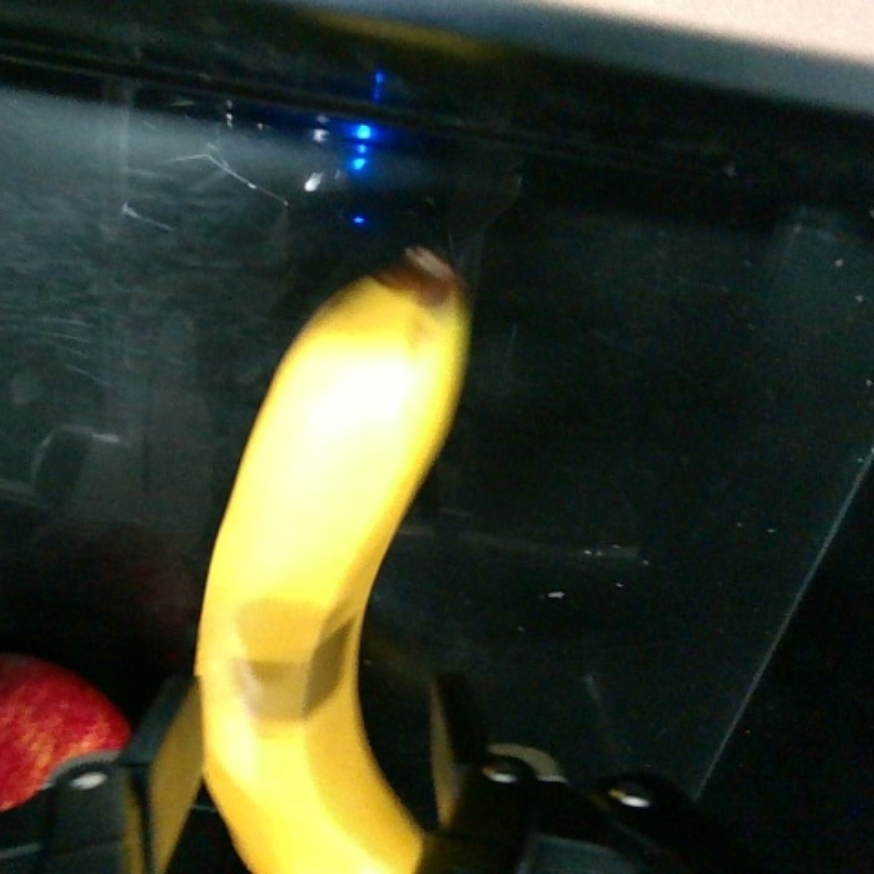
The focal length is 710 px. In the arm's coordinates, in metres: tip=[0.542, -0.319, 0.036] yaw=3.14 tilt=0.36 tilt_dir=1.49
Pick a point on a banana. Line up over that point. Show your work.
Banana: at (354, 417)
Going straight down, the gripper lands at: (318, 711)
Gap right in the picture: about 0.011 m
Gap up in the picture: about 0.076 m
Picture right, in the arm's axes = (cos(yaw), sin(yaw)) = (cos(3.14), sin(3.14)) = (-1.000, 0.002)
Picture up, in the arm's axes = (-sin(yaw), cos(yaw)) = (-0.002, -1.000)
Move = gap right * picture right + gap up * picture up = 0.011 * (-1.000, 0.002) + 0.076 * (-0.002, -1.000) = (-0.011, -0.076) m
Target = tip + move = (0.542, -0.319) + (-0.011, -0.076) = (0.531, -0.395) m
Distance to move = sqrt((-0.011)^2 + (-0.076)^2) = 0.077 m
Lined up before moving (within 0.02 m)? 0.077 >= 0.02, so no
